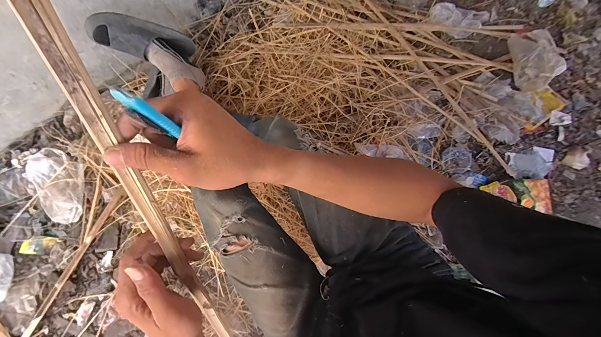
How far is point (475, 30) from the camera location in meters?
0.93

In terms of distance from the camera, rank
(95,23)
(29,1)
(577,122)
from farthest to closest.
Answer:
1. (577,122)
2. (95,23)
3. (29,1)

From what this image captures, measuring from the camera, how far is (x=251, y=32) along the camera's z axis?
1.00m

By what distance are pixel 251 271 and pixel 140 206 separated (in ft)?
0.99

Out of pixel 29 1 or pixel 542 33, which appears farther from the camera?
pixel 542 33

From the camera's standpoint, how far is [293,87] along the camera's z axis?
2.907 ft

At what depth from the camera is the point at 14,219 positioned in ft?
2.81

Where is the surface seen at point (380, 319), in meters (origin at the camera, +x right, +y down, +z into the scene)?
(0.123, 0.233, 0.404)

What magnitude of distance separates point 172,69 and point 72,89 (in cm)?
68.5

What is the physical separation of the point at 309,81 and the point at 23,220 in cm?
103.8

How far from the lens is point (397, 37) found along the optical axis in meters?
0.94

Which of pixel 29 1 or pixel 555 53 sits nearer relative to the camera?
pixel 29 1

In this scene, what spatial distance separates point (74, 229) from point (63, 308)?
8.86 inches

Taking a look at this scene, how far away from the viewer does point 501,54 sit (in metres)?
0.93

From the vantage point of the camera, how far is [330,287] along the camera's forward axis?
0.47m

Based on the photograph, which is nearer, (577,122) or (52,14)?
(52,14)

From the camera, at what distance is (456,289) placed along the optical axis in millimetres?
399

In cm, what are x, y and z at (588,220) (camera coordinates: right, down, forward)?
(82.2, 14.9, 75.0)

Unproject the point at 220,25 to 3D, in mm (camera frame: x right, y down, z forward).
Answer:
(-304, -545, 1002)

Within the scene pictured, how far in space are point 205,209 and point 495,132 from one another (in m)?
0.89

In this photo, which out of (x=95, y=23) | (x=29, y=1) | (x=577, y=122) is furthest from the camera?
(x=577, y=122)

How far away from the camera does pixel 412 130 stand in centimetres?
86.3

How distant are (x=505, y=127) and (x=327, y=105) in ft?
1.87
